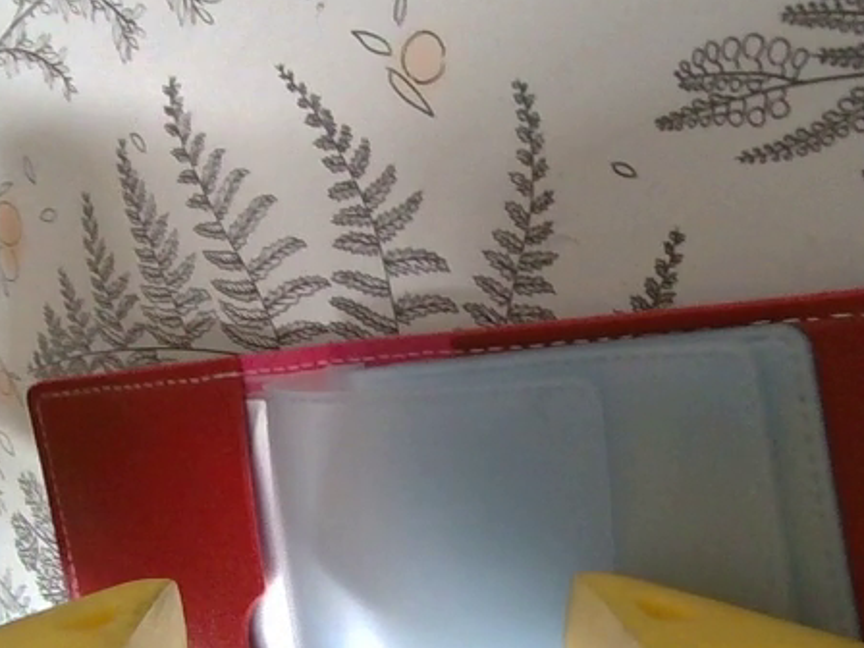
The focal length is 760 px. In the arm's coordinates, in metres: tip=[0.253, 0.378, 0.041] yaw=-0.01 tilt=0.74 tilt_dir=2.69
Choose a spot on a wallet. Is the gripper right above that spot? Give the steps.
Wallet: pixel (375, 515)
Spot straight below the gripper: (474, 545)
Gap right in the image ≈ -0.018 m
Gap up in the image ≈ 0.001 m
Image right, in the arm's axes = (cos(yaw), sin(yaw)) = (cos(-0.01), sin(-0.01)) = (1.000, -0.010)
Image up, in the arm's axes = (-sin(yaw), cos(yaw)) = (0.010, 1.000)
Move = gap right × image right + gap up × image up = -0.018 × (1.000, -0.010) + 0.001 × (0.010, 1.000) = (-0.018, 0.001) m
Target = tip + move = (0.253, 0.378) + (-0.018, 0.001) = (0.235, 0.379) m
Distance to move = √((-0.018)² + 0.001²) = 0.018 m
Lined up (within 0.02 m)? 0.018 < 0.02, so yes
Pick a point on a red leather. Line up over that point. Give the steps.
Red leather: pixel (143, 450)
Spot straight below the gripper: (474, 545)
Gap right in the image ≈ -0.075 m
Gap up in the image ≈ 0.002 m
Image right, in the arm's axes = (cos(yaw), sin(yaw)) = (cos(-0.01), sin(-0.01)) = (1.000, -0.010)
Image up, in the arm's axes = (-sin(yaw), cos(yaw)) = (0.010, 1.000)
Move = gap right × image right + gap up × image up = -0.075 × (1.000, -0.010) + 0.002 × (0.010, 1.000) = (-0.075, 0.003) m
Target = tip + move = (0.253, 0.378) + (-0.075, 0.003) = (0.178, 0.381) m
Distance to move = √((-0.075)² + 0.003²) = 0.075 m
Lined up before the move (within 0.02 m)? 0.075 ≥ 0.02, so no
